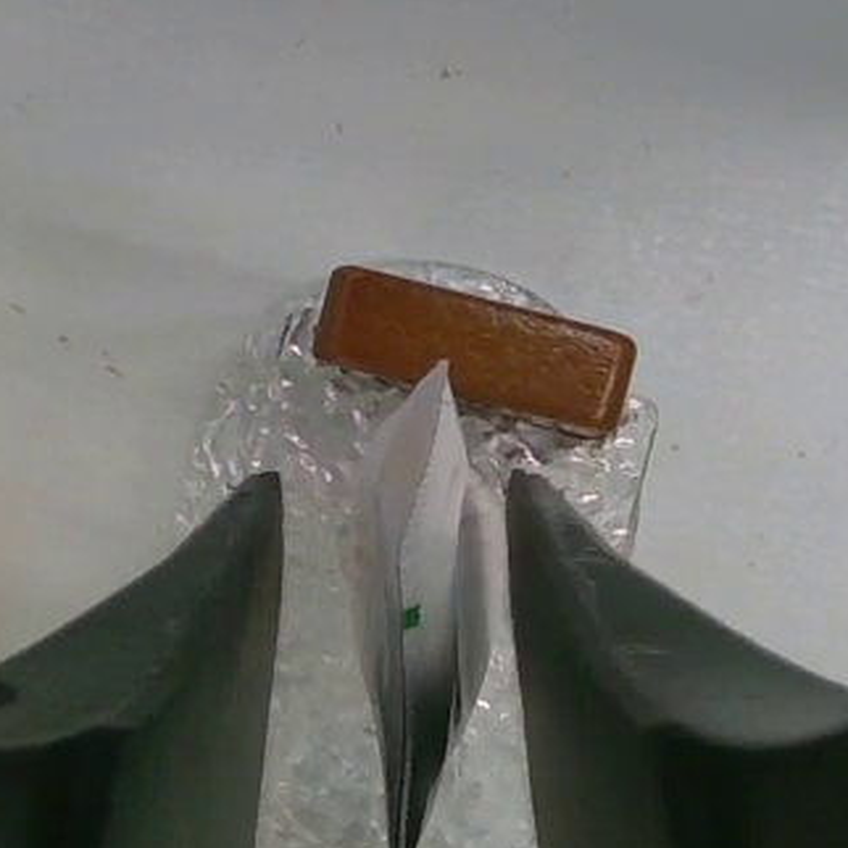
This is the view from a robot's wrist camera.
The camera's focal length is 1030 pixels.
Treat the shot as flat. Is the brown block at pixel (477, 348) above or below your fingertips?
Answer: above
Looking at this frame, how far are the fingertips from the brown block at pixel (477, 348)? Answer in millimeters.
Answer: approximately 48 mm
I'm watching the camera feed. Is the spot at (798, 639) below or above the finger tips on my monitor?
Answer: below
